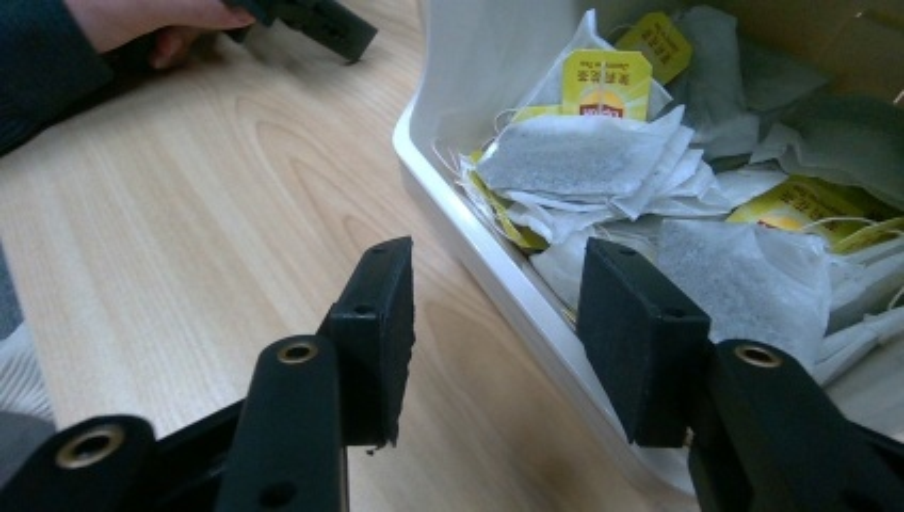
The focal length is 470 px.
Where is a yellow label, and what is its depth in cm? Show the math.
Position in the image: (653, 37)
Endpoints: (635, 25), (682, 72)
Span in the image = sqrt((682 - 635)**2 + (72 - 25)**2) = 66 px
True span ~ 2.9 cm
Distance = focal length * true span / span in the image = 470 * 2.9 / 66 = 20.7 cm
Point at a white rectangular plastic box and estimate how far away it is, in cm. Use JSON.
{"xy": [497, 39], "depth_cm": 17.7}
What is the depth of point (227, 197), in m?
0.22
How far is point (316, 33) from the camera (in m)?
0.26
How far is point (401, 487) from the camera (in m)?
0.14
